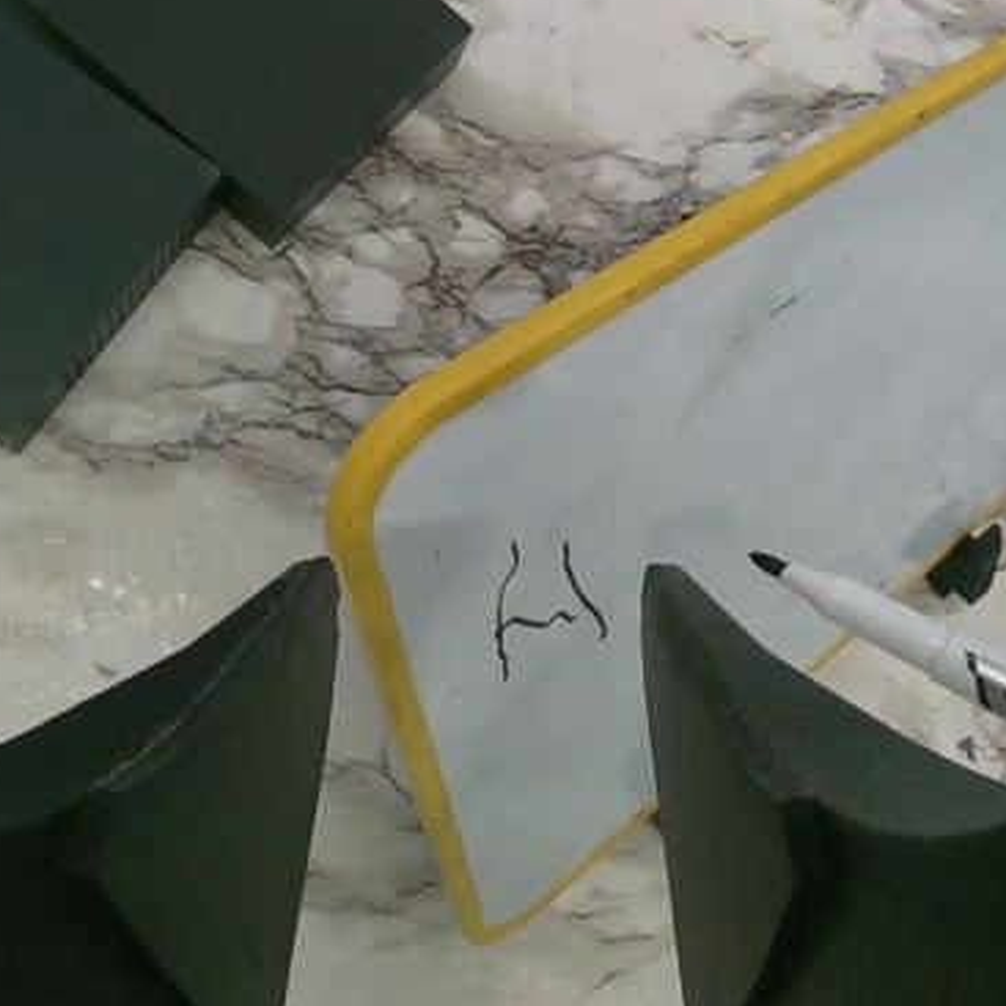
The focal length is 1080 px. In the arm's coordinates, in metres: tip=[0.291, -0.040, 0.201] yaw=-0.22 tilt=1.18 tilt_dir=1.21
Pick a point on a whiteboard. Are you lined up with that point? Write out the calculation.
Whiteboard: pixel (886, 331)
Going straight down, the gripper lands at: (435, 618)
Gap right in the image ≈ 0.102 m
Gap up in the image ≈ 0.069 m
Image right, in the arm's axes = (cos(yaw), sin(yaw)) = (cos(-0.22), sin(-0.22)) = (0.976, -0.218)
Image up, in the arm's axes = (-sin(yaw), cos(yaw)) = (0.218, 0.976)
Move = gap right × image right + gap up × image up = 0.102 × (0.976, -0.218) + 0.069 × (0.218, 0.976) = (0.115, 0.045) m
Target = tip + move = (0.291, -0.040) + (0.115, 0.045) = (0.406, 0.005) m
Length of the move = √(0.115² + 0.045²) = 0.123 m
Lined up (within 0.02 m)? 0.123 ≥ 0.02, so no
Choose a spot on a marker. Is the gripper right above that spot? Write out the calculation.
Marker: pixel (1001, 685)
Going straight down, the gripper lands at: (435, 618)
Gap right in the image ≈ 0.085 m
Gap up in the image ≈ -0.012 m
Image right, in the arm's axes = (cos(yaw), sin(yaw)) = (cos(-0.22), sin(-0.22)) = (0.976, -0.218)
Image up, in the arm's axes = (-sin(yaw), cos(yaw)) = (0.218, 0.976)
Move = gap right × image right + gap up × image up = 0.085 × (0.976, -0.218) + (-0.012) × (0.218, 0.976) = (0.080, -0.030) m
Target = tip + move = (0.291, -0.040) + (0.080, -0.030) = (0.371, -0.070) m
Length of the move = √(0.080² + (-0.030)²) = 0.085 m
Lined up (within 0.02 m)? 0.085 ≥ 0.02, so no
